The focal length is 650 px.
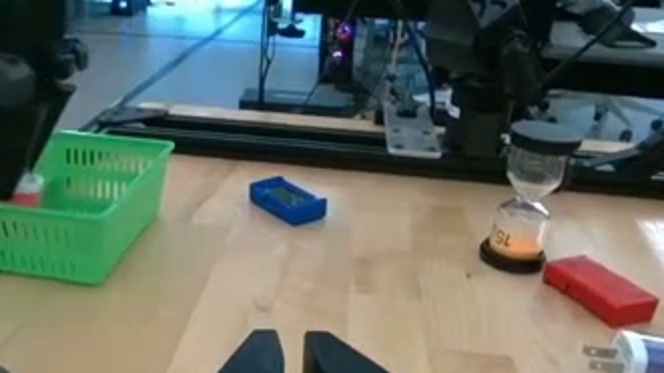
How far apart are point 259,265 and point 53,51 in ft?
0.643

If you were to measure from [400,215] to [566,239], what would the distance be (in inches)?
5.06

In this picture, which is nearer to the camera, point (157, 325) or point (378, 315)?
point (157, 325)

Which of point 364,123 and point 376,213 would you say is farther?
point 364,123

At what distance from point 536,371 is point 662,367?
60 mm

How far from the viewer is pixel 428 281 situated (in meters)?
0.457

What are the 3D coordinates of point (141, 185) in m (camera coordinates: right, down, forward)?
(-0.135, -0.001, 0.447)

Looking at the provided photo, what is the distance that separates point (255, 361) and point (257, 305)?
12.62 inches

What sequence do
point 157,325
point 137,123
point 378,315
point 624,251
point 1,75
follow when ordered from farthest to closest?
point 137,123 → point 624,251 → point 378,315 → point 157,325 → point 1,75

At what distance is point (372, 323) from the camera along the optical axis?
1.314 ft

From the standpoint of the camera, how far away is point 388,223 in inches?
21.24

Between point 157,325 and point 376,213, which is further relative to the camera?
point 376,213

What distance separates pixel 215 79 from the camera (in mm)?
3576

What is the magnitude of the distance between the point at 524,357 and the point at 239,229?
22.5 centimetres

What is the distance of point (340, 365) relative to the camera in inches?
3.55

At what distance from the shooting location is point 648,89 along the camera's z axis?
0.957m

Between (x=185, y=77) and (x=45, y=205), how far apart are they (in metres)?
3.200

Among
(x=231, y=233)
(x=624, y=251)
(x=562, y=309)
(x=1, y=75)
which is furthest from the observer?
(x=624, y=251)

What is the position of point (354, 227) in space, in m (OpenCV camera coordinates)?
(0.016, 0.033, 0.525)

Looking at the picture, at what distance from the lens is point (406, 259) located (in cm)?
48.2

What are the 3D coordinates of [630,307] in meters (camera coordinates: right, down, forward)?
(0.180, 0.075, 0.424)

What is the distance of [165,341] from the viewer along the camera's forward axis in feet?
1.175

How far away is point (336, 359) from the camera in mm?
92
